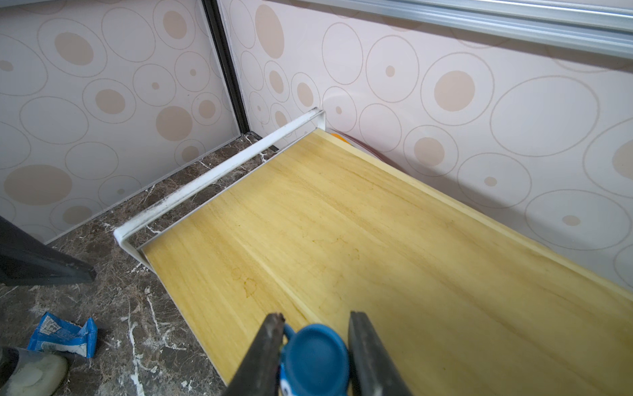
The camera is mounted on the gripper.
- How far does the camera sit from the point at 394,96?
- about 0.420m
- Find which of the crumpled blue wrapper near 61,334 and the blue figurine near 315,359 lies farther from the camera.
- the crumpled blue wrapper
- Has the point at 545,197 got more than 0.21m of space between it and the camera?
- yes
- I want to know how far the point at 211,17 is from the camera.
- about 0.627m
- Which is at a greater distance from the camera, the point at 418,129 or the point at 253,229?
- the point at 418,129
